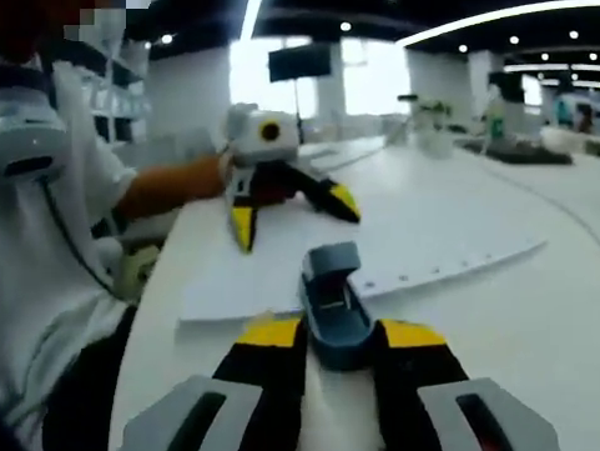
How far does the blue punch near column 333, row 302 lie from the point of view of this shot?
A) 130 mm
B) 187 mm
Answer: A) 130 mm
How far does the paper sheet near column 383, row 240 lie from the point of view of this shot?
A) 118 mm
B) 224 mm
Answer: B) 224 mm
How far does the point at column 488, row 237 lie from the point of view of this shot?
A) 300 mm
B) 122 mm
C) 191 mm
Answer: C) 191 mm
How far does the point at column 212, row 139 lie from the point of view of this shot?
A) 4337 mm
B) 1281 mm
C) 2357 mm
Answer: A) 4337 mm
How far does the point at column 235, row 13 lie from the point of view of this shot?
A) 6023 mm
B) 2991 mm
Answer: B) 2991 mm
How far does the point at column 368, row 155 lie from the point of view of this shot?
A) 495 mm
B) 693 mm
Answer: B) 693 mm
